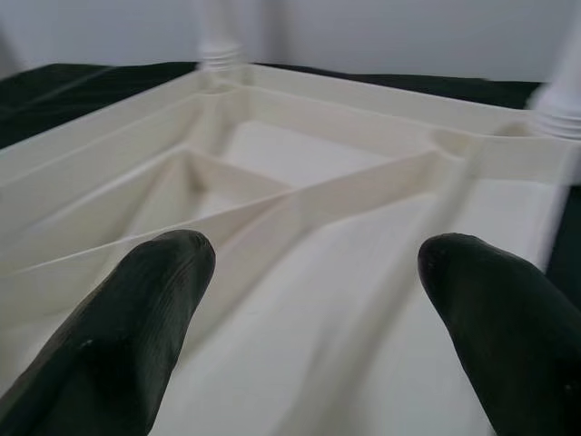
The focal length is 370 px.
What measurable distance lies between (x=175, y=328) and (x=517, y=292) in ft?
0.218

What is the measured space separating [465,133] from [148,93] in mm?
265

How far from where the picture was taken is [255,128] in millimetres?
341

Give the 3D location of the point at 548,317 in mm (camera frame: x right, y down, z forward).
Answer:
(44, 18, 62)

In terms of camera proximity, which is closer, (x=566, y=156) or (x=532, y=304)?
(x=532, y=304)

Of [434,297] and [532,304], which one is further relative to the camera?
[434,297]

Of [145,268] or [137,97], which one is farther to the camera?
[137,97]

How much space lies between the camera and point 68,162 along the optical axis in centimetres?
25.5

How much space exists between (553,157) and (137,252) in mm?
245

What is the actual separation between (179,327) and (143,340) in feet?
0.054

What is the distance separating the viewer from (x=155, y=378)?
6.5 cm

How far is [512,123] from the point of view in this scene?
0.234 m

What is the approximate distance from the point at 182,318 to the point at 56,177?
8.67 inches

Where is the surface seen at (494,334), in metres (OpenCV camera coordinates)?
(0.040, 0.023, 0.070)

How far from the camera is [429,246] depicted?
0.310 feet

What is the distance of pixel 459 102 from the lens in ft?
0.806

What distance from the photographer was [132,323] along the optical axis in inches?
2.32

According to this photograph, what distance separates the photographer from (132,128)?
296 mm

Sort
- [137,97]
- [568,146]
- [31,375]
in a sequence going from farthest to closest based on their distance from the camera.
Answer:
[137,97] > [568,146] > [31,375]

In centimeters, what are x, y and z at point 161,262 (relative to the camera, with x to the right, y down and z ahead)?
(-2.5, 1.0, 7.3)

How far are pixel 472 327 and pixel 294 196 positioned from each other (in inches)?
5.70

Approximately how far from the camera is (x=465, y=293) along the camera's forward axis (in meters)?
0.081

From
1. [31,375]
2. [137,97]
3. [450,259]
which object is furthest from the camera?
[137,97]
